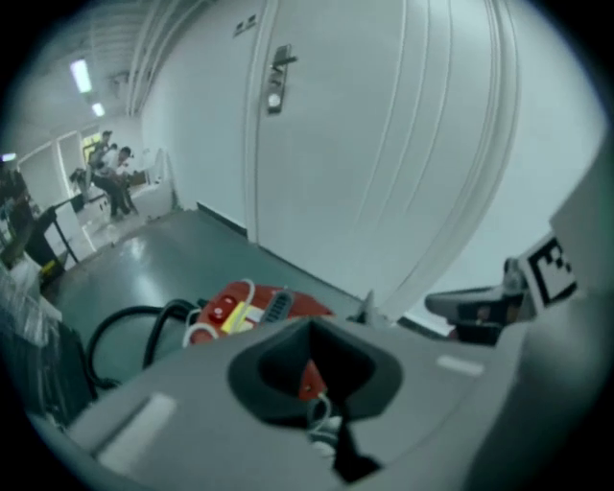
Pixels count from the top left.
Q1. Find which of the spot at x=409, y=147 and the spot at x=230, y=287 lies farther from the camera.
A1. spot at x=409, y=147

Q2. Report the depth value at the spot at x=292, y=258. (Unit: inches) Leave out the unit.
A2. 34.5

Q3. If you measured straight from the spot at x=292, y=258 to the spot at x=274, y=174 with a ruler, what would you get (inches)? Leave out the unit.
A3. 19.2

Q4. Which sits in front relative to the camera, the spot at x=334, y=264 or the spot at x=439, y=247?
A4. spot at x=439, y=247

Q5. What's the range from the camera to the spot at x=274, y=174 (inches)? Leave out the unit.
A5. 25.8

